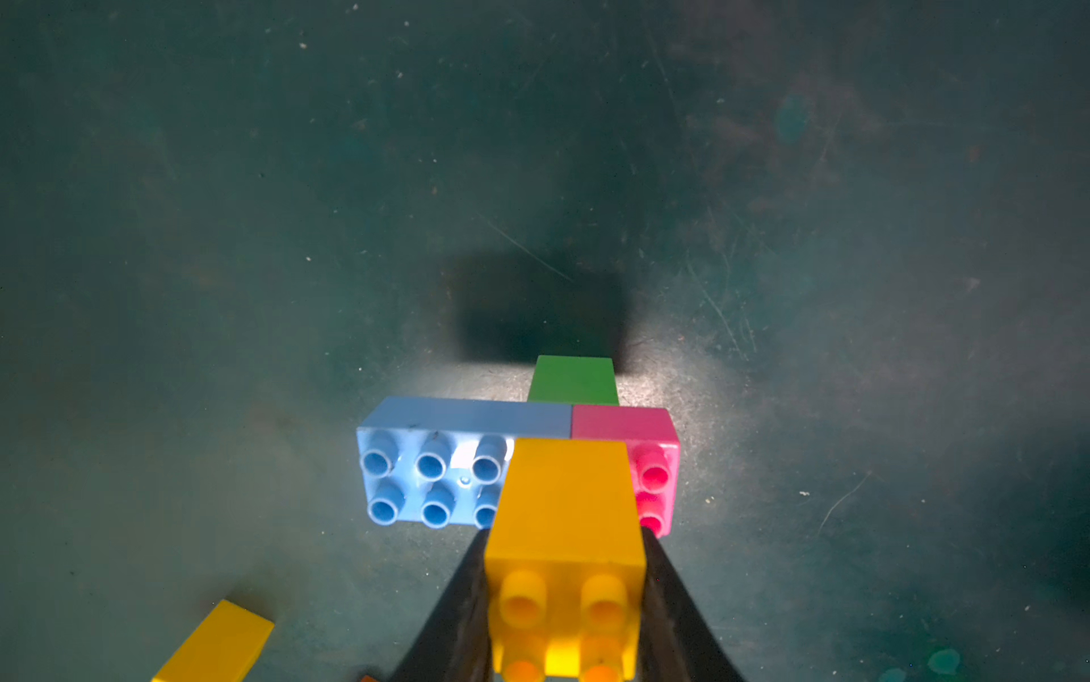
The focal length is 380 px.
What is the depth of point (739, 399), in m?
0.158
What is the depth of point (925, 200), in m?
0.132
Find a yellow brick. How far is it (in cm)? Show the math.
Location: (565, 562)
Edges: (485, 560), (645, 560)
Span in pixels = 645 - 485 = 160 px
Actual span ≈ 3.0 cm
Depth = focal length * actual span / span in pixels = 380 * 3.0 / 160 = 7.1 cm
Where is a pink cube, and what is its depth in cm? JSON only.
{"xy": [641, 427], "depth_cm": 10.8}
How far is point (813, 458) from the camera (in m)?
0.166
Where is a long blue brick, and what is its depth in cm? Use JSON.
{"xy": [437, 446], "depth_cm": 10.5}
